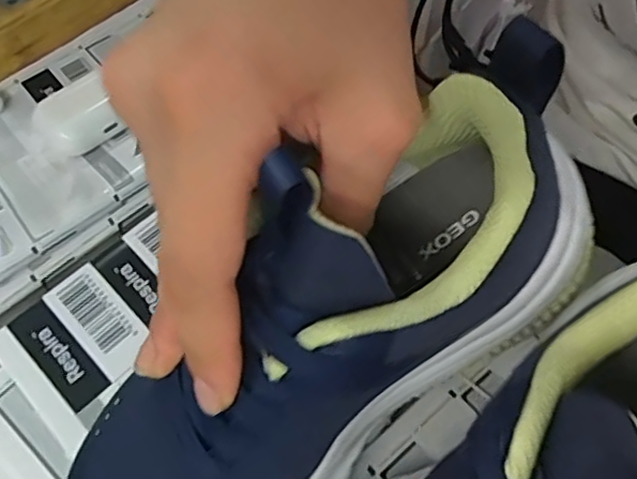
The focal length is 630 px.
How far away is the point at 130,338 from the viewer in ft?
0.891

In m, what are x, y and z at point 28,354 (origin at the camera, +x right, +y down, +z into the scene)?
(-0.123, 0.048, 0.264)

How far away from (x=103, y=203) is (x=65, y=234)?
22 mm

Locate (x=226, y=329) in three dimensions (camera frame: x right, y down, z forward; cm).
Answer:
(-2.2, 2.2, 15.2)

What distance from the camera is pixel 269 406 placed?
16.0cm

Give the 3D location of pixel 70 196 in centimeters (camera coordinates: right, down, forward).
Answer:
(-12.0, -2.1, 29.7)

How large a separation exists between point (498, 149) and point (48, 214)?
21.9 cm

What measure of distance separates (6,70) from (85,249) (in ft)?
0.469

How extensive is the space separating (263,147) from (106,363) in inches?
6.47

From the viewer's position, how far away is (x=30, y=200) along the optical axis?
11.98 inches

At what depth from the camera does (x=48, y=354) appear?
0.265 metres

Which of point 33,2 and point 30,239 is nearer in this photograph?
point 30,239

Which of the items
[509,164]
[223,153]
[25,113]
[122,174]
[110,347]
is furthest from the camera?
[25,113]

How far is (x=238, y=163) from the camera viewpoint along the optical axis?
140 mm

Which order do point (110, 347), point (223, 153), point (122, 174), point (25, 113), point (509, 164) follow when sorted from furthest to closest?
point (25, 113), point (122, 174), point (110, 347), point (509, 164), point (223, 153)

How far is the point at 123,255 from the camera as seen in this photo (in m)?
0.289

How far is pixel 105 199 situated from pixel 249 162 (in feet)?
0.577

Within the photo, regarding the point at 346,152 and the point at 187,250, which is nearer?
the point at 187,250

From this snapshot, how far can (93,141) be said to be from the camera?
1.046 ft

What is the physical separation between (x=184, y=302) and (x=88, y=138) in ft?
0.670

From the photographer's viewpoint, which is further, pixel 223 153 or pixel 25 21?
pixel 25 21

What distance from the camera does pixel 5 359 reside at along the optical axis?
0.264 meters

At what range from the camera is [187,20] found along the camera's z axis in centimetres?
13.8
